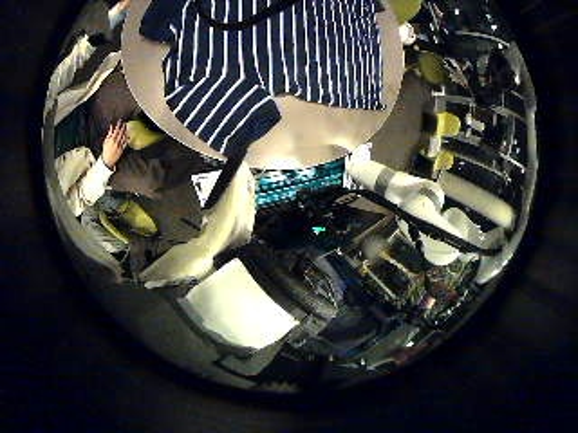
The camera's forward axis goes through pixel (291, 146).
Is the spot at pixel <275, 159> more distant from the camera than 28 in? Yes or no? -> No.
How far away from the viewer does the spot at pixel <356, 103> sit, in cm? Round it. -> The spot at pixel <356, 103> sits about 33 cm away.
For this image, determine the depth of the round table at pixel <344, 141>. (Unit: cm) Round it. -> About 36 cm.
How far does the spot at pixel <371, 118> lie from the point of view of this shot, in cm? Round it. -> The camera is 38 cm from the spot at pixel <371, 118>.
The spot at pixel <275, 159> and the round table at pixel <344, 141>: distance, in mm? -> Estimated: 192 mm.
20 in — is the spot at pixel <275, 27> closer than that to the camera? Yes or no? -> Yes.
